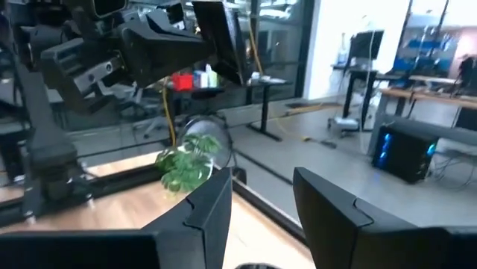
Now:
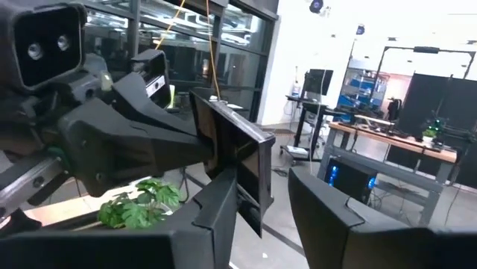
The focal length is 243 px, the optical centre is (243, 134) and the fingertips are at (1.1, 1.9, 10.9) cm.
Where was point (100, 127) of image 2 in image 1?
[141, 34]
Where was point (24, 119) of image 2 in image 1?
[97, 34]
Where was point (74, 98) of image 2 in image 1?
[124, 20]
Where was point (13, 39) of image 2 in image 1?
out of view
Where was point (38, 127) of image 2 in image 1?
[105, 38]
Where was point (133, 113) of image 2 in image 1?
[160, 31]
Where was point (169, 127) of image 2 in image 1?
[183, 35]
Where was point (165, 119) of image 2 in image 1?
[180, 32]
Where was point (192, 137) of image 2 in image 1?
[198, 39]
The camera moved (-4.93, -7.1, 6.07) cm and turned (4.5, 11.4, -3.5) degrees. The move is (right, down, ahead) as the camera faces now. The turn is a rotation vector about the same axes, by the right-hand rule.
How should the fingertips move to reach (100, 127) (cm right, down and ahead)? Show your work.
In image 1: (141, 34)
Lens distortion: small
With the camera's turn undone = (141, 34) rotated by (-4.5, -11.4, 3.5) degrees = (89, 38)
Disparity in y = 38 - 127 = -89 px
Pixels from centre = 38 - 134 = -96 px
Depth = (focal length * move down - pixels from centre * move ahead) / disparity = (243 * (-7.1) - (-96) * 6.07) / (-89) = (-1725.3 - (-582.72)) / (-89) = -1142.58 / (-89) = 12.8 cm
Right of the camera = (x - centre x) * depth / focal length = (100 - 243) * 12.8 / 243 = -7.5 cm
Down from the camera = (y - centre y) * depth / focal length = (127 - 134) * 12.8 / 243 = -0.4 cm
Offset = (right, down, depth) - fingertips = (-7.5, -0.4, 12.8) - (1.1, 1.9, 10.9) = (-8.6, -2.3, 1.9) cm
Would closing now pinch that exact spot? no
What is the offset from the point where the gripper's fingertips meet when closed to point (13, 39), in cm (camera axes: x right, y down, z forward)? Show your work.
In image 1: out of view, so can't triangulate
Depth by eye ~ 12.2 cm
Right of the camera ~ -11.7 cm
Down from the camera ~ -4.8 cm
Offset = (right, down, depth) - fingertips = (-11.7, -4.8, 12.2) - (1.1, 1.9, 10.9) = (-12.8, -6.7, 1.3) cm
Would closing now pinch that exact spot? no
